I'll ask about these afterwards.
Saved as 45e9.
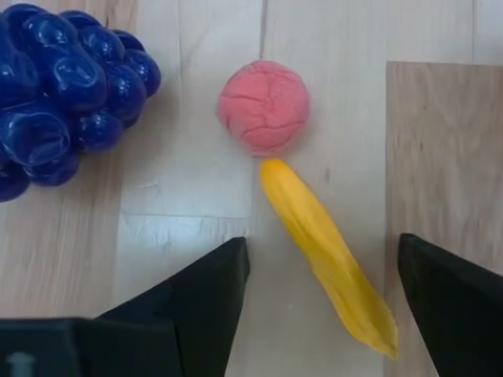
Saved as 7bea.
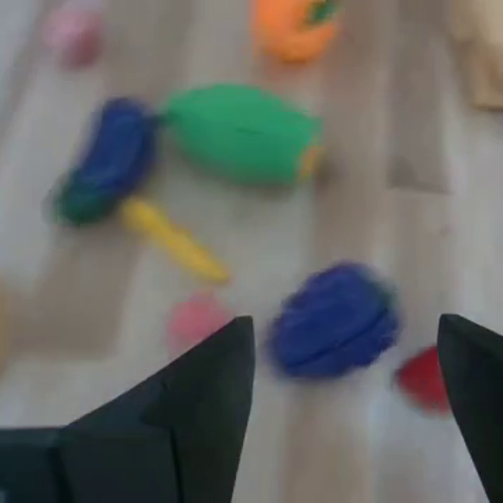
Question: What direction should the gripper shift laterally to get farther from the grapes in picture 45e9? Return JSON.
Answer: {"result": "right"}

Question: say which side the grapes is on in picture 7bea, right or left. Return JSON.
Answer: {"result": "right"}

